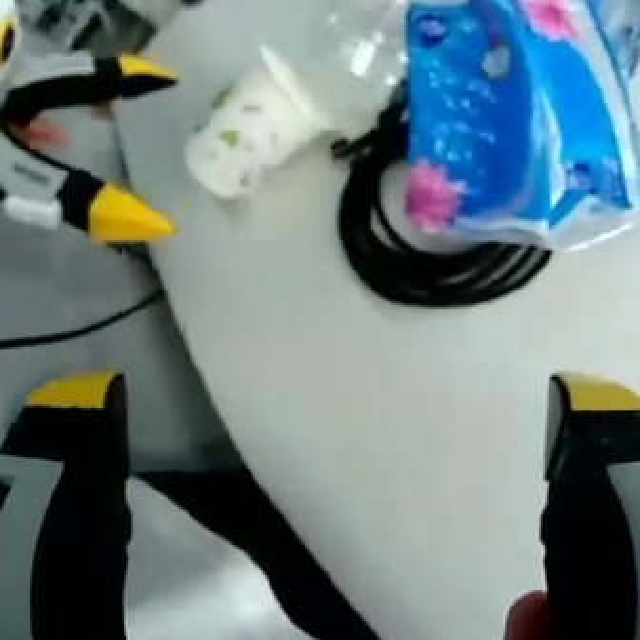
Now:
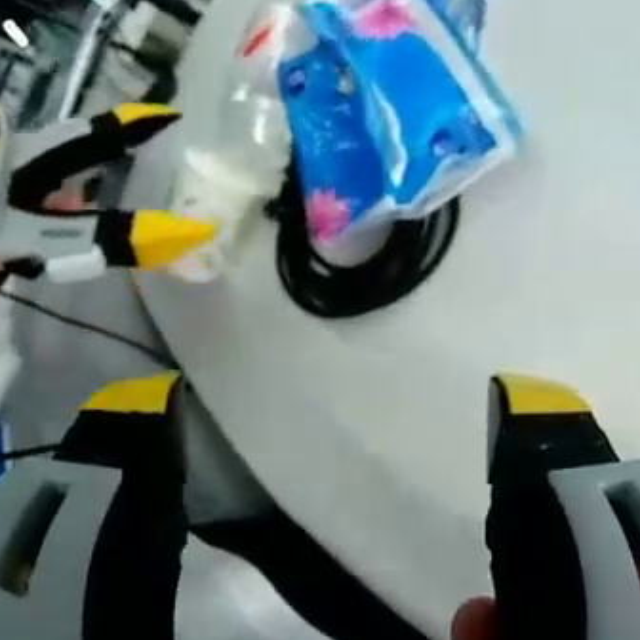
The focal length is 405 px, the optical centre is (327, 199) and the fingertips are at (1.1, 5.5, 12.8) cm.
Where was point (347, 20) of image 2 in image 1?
out of view
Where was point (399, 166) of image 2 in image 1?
[557, 191]
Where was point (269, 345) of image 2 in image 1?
[293, 297]
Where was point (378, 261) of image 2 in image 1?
[464, 260]
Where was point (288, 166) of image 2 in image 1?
[385, 113]
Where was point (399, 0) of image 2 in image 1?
[565, 4]
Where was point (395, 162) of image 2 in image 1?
[554, 185]
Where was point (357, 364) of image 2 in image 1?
[407, 356]
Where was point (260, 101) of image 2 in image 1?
[372, 33]
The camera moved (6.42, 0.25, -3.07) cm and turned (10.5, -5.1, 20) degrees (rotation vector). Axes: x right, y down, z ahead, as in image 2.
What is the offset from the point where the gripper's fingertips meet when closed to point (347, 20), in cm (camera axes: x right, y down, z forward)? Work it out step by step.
Match in image 1: out of view, so can't triangulate
Depth: about 20.6 cm
Right of the camera: about 1.1 cm
Down from the camera: about -9.8 cm
From the fingertips = (right, down, depth) - fingertips = (1.1, -9.8, 20.6) - (1.1, 5.5, 12.8) = (0.0, -15.3, 7.8) cm
If I closed now, would that point be between the fingertips? no
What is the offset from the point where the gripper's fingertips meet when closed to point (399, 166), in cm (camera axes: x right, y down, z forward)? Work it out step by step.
Match in image 1: (557, 191)
Lens distortion: too large to triangulate
Depth: about 15.1 cm
Right of the camera = (x - centre x) * depth / focal length = (399 - 327) * 15.1 / 405 = 2.7 cm
Down from the camera = (y - centre y) * depth / focal length = (166 - 199) * 15.1 / 405 = -1.2 cm
From the fingertips = (right, down, depth) - fingertips = (2.7, -1.2, 15.1) - (1.1, 5.5, 12.8) = (1.6, -6.7, 2.3) cm
If I closed now, would that point be between the fingertips? no
